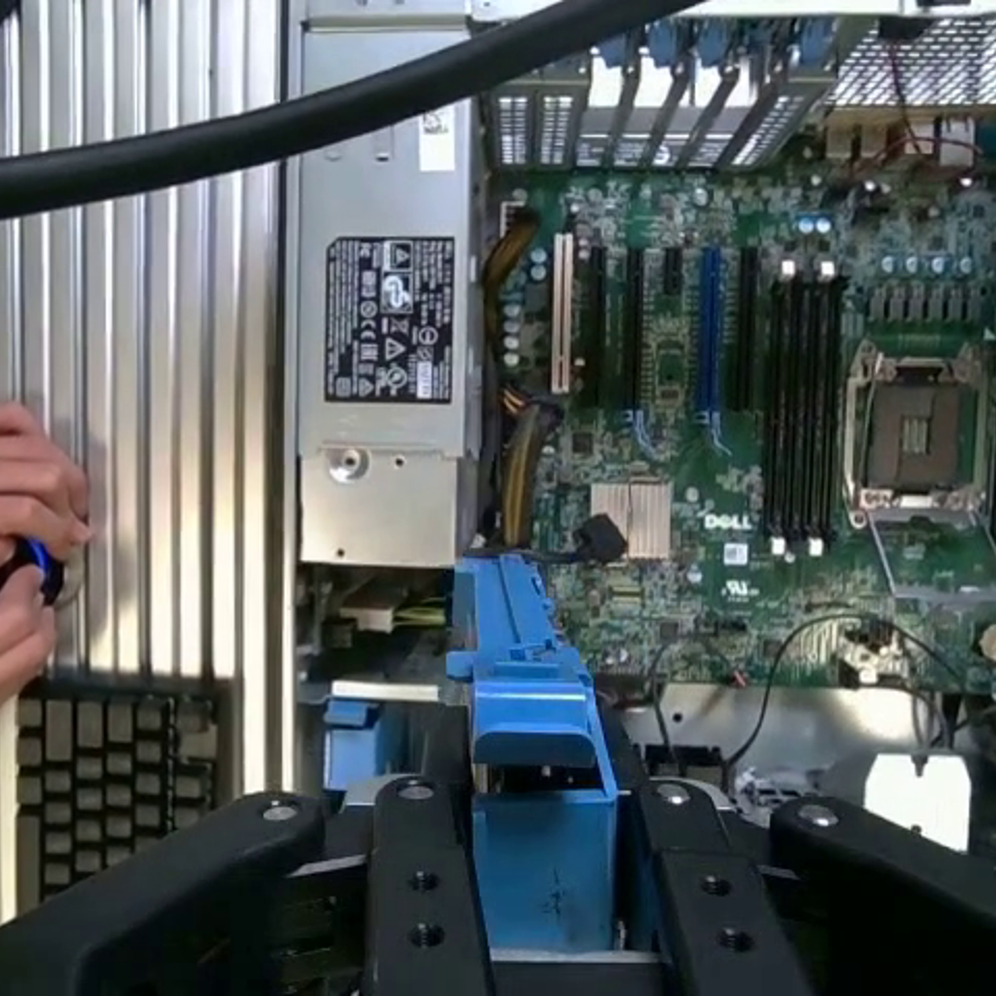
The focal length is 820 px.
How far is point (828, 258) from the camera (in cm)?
44.8
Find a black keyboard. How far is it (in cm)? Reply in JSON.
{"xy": [119, 762], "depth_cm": 48.0}
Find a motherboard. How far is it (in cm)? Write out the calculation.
Pixel: (810, 364)
Edge pixels: (795, 150), (817, 684)
Apparent size = √((817 − 795)² + (684 − 150)²) = 534 px
Real size ≈ 30.0 cm
Distance from the camera = focal length × real size ÷ apparent size = 820 × 30.0 ÷ 534 = 46.1 cm
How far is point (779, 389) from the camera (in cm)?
45.3
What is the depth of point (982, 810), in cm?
40.8
